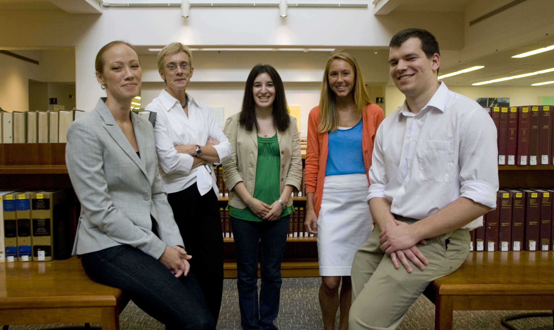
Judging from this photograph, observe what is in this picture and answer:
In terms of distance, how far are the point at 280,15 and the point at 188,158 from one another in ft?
15.8

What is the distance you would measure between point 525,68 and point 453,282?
11134 mm

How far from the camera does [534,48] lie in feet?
23.0

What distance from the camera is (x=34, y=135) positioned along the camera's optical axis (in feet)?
6.73

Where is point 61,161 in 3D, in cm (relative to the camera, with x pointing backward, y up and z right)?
(-205, 2, -117)

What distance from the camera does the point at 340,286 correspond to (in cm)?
332

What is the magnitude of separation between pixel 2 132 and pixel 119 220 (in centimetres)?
110

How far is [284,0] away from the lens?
19.9ft

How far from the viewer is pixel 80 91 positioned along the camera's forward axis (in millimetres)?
6121

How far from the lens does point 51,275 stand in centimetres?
173

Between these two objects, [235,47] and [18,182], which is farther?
[235,47]

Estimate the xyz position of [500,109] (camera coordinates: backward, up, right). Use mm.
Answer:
(-2117, 309, 1254)

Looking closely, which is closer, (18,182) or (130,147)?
(130,147)

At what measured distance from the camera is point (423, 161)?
1573 mm

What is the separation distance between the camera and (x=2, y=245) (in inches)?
76.0

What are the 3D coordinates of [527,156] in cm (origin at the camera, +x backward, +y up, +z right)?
(-213, 5, 141)

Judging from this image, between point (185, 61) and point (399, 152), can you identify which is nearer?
point (399, 152)

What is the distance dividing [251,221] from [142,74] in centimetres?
784

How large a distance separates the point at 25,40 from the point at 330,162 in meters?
6.39

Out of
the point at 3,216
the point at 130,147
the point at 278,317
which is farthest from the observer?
the point at 278,317

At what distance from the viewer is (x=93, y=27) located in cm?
619

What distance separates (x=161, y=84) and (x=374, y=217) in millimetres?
7846

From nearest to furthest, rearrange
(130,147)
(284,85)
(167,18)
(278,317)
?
(130,147), (278,317), (167,18), (284,85)
